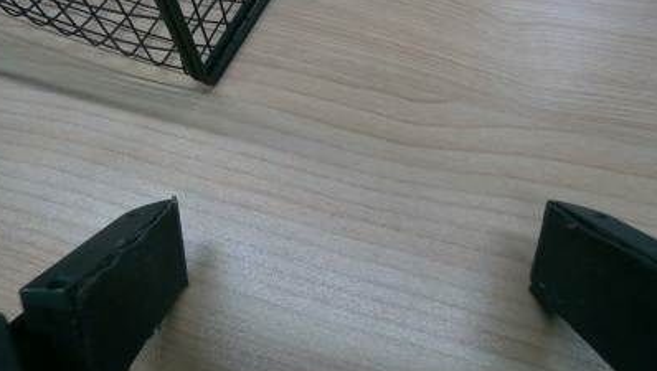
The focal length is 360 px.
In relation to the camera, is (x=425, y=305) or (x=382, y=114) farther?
(x=382, y=114)

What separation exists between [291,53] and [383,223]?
0.073 m

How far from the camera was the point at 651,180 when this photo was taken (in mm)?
111

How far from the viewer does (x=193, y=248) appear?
9.9 centimetres

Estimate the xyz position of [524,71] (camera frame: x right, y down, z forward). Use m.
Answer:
(0.071, -0.041, 0.131)

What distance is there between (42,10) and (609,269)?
197mm

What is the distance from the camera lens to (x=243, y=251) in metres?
0.099

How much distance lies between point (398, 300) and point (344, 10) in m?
0.113

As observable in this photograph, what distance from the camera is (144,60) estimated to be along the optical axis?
0.131 metres

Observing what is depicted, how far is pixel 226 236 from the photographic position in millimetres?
100

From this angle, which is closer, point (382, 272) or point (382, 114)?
point (382, 272)

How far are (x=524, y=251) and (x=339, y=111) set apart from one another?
0.230 ft

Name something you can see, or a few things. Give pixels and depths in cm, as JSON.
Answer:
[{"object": "worktop", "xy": [390, 157], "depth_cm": 11.3}]

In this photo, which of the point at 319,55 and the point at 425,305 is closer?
the point at 425,305

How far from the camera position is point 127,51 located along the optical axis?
132 millimetres

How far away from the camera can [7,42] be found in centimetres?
13.5

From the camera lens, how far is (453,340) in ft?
0.292

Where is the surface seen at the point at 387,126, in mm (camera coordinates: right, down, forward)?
(19, -20, 119)
